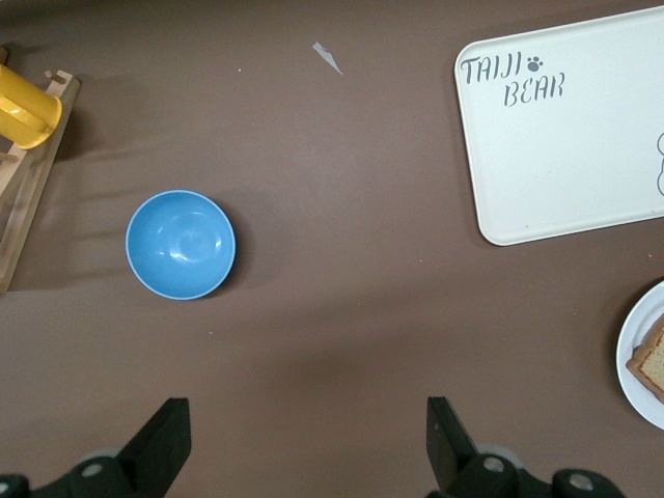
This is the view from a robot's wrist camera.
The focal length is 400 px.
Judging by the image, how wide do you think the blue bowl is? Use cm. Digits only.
13.2
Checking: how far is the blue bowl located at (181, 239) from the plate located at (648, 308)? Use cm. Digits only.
61.7
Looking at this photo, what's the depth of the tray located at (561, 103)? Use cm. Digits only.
51.9
